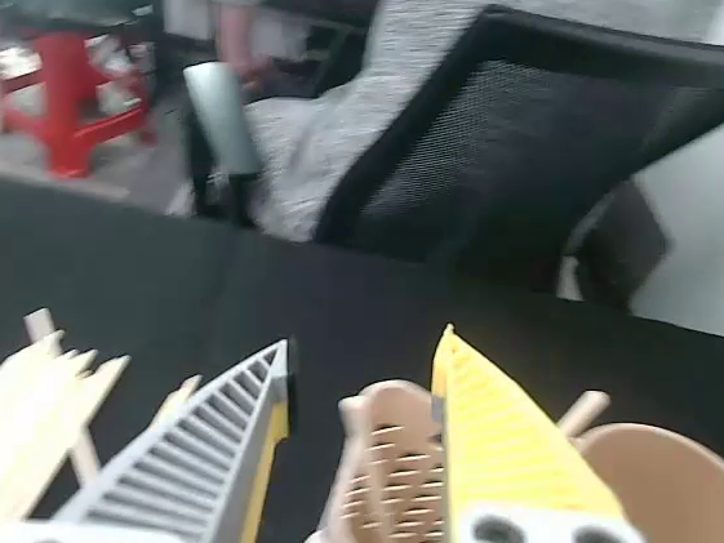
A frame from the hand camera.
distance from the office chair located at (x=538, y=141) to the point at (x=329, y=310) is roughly 242mm
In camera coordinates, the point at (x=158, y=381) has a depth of 387mm.
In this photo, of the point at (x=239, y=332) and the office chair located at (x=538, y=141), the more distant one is the office chair located at (x=538, y=141).
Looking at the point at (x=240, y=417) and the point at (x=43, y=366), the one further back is the point at (x=43, y=366).
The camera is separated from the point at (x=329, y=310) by 458mm.
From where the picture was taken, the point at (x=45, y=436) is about 349mm away.
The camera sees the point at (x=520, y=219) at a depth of 627mm.
